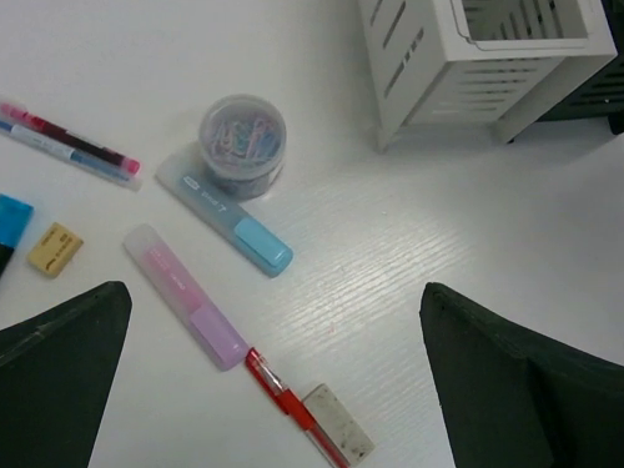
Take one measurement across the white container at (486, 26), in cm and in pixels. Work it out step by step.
True span ≈ 16.1 cm
Edges: (367, 41), (608, 26)
Span in pixels = √((608 - 367)² + (41 - 26)²) = 241 px
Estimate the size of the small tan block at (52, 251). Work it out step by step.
True span ≈ 3.3 cm
Edges: (38, 270), (69, 231)
Span in pixels = √((69 - 38)² + (270 - 231)²) = 50 px
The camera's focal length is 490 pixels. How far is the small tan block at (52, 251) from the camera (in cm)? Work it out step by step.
Depth = focal length · true span / span in pixels = 490 · 3.3 / 50 = 32.3 cm
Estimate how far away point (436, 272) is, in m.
0.369
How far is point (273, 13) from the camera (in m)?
0.408
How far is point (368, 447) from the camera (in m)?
0.324
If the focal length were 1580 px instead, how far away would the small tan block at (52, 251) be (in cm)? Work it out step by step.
Depth = focal length · true span / span in pixels = 1580 · 3.3 / 50 = 104.3 cm
